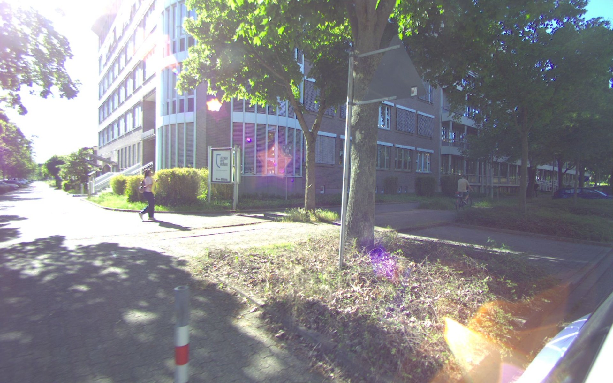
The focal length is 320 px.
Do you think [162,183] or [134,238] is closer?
[134,238]

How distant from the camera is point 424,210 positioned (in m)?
14.7

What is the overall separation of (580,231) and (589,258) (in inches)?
116

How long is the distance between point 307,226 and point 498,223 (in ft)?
22.0

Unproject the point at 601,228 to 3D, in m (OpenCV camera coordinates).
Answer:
(8.36, 1.08, 8.87)

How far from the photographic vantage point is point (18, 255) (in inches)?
209

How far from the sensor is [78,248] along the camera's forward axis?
5.78 metres

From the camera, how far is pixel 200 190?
14.1 metres

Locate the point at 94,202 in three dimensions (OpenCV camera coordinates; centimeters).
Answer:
(-1044, 69, 1591)

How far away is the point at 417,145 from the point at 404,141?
2173 millimetres

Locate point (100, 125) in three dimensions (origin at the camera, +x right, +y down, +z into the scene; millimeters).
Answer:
(-29353, -8690, 46135)

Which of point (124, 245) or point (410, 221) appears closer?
point (124, 245)

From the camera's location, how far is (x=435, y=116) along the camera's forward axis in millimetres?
33908

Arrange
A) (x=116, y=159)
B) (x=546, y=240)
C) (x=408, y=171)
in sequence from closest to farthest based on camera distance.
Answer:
(x=546, y=240), (x=408, y=171), (x=116, y=159)

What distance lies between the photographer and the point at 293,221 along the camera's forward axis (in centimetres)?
967

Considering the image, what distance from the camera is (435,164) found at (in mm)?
34119

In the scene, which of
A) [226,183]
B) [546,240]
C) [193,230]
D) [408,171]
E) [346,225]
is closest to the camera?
[346,225]

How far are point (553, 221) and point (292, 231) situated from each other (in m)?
8.03

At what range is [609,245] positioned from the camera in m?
8.08

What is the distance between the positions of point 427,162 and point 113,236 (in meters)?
31.7

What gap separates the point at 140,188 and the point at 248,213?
369 centimetres

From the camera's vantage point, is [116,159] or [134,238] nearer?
[134,238]

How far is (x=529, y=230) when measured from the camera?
31.7 feet
